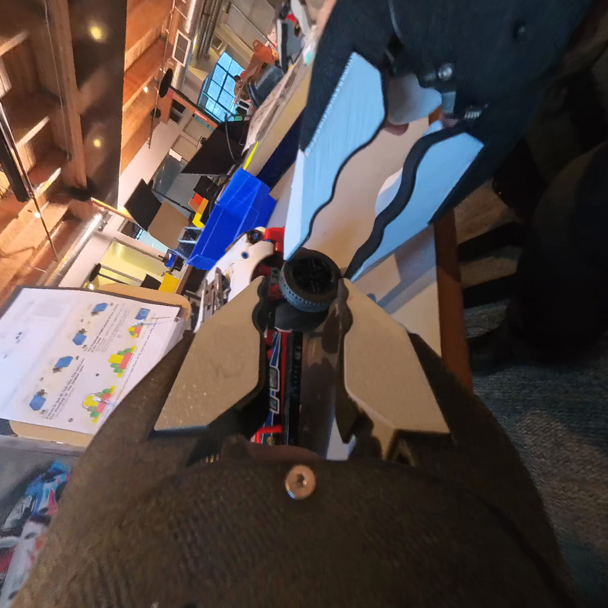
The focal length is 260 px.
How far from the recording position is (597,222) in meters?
0.24

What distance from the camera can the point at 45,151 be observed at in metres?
4.72

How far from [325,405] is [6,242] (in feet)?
24.33

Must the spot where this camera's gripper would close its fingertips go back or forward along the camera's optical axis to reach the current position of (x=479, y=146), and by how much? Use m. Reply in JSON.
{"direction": "back", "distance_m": 0.034}

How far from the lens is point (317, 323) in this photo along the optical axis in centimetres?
21.6

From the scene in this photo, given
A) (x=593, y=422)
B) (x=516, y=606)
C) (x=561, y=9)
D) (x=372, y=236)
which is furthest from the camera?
(x=593, y=422)

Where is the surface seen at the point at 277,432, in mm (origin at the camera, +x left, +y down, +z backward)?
(17, 83, -165)

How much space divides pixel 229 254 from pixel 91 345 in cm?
53.0

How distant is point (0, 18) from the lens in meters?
2.83

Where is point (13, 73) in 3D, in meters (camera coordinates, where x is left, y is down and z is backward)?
(3.884, -3.076, -3.410)

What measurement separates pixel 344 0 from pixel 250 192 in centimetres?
56.9

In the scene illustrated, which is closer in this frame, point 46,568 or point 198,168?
point 46,568

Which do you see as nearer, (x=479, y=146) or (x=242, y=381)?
(x=242, y=381)

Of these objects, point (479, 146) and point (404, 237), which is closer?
point (479, 146)

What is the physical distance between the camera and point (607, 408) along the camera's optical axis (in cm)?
51.8

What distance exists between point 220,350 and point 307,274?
85 mm

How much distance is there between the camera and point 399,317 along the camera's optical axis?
16.8cm

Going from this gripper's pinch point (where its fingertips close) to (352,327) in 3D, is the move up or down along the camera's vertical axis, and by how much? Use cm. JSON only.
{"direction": "down", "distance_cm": 2.4}

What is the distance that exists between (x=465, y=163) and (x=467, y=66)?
0.122 feet

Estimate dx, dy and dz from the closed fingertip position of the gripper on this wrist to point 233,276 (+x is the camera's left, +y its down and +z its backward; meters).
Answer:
(0.053, -0.006, -0.042)

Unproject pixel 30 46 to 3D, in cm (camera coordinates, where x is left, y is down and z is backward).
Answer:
(364.2, -343.1, -339.4)

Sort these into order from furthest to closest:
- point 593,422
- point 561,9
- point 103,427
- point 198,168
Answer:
1. point 198,168
2. point 593,422
3. point 561,9
4. point 103,427

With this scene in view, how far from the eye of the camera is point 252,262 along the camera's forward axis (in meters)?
0.18

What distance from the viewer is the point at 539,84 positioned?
0.343 feet

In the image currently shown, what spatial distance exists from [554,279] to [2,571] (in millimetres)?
792

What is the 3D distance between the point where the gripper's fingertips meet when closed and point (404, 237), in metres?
0.06

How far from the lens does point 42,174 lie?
183.19 inches
